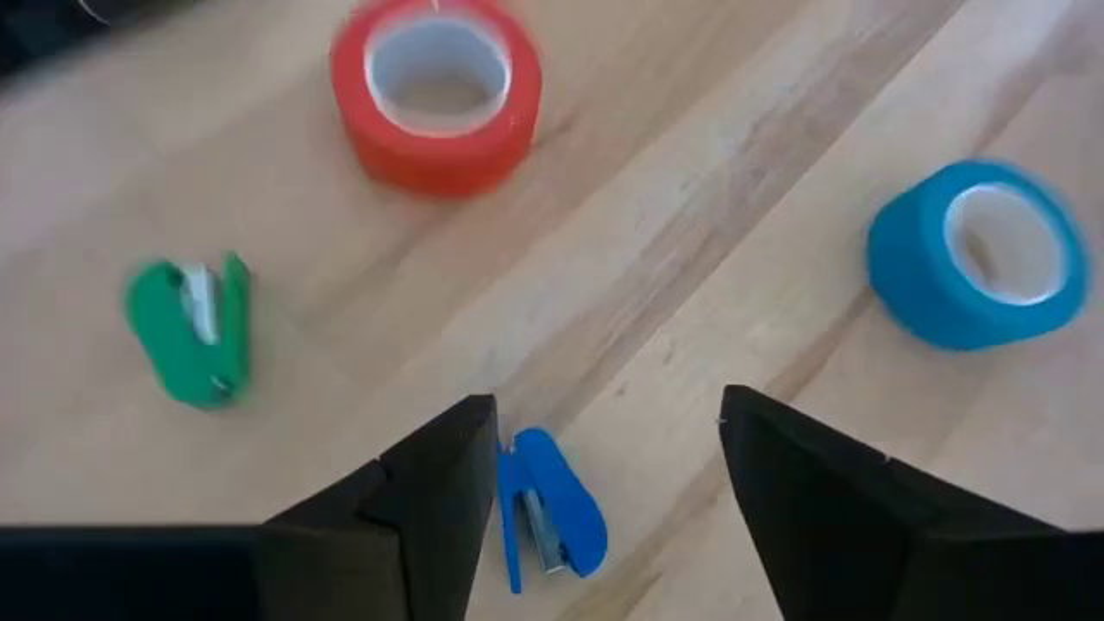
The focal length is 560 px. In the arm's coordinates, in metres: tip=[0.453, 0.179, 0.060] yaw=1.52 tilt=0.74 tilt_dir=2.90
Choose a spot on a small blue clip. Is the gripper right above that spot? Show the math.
Small blue clip: at (539, 476)
Spot straight below the gripper: (560, 442)
Error right in the image ≈ -0.006 m
Error up in the image ≈ -0.009 m
Image right, in the arm's axes = (cos(yaw), sin(yaw)) = (cos(1.52), sin(1.52)) = (0.051, 0.999)
Image up, in the arm's axes = (-sin(yaw), cos(yaw)) = (-0.999, 0.051)
Move = error right × image right + error up × image up = -0.006 × (0.051, 0.999) + (-0.009) × (-0.999, 0.051) = (0.009, -0.006) m
Goal = tip + move = (0.453, 0.179) + (0.009, -0.006) = (0.462, 0.173) m
Length of the move = √(0.009² + (-0.006)²) = 0.011 m
Lined up (within 0.02 m)? 0.011 < 0.02, so yes
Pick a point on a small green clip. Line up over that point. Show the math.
Small green clip: at (200, 361)
Spot straight below the gripper: (560, 442)
Error right in the image ≈ -0.094 m
Error up in the image ≈ 0.018 m
Image right, in the arm's axes = (cos(yaw), sin(yaw)) = (cos(1.52), sin(1.52)) = (0.051, 0.999)
Image up, in the arm's axes = (-sin(yaw), cos(yaw)) = (-0.999, 0.051)
Move = error right × image right + error up × image up = -0.094 × (0.051, 0.999) + 0.018 × (-0.999, 0.051) = (-0.023, -0.093) m
Goal = tip + move = (0.453, 0.179) + (-0.023, -0.093) = (0.430, 0.086) m
Length of the move = √((-0.023)² + (-0.093)²) = 0.096 m
Lined up before the move (within 0.02 m)? 0.096 ≥ 0.02, so no
